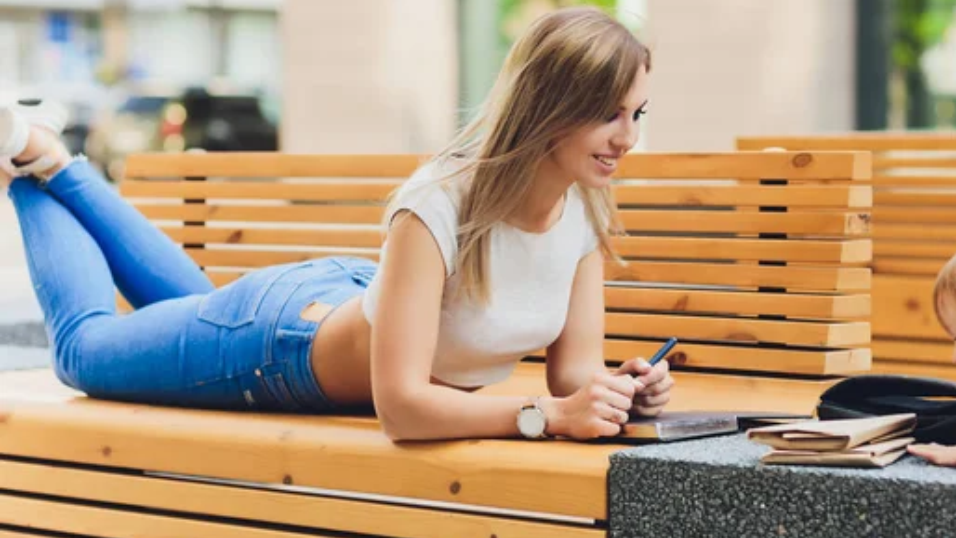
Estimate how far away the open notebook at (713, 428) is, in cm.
340.2
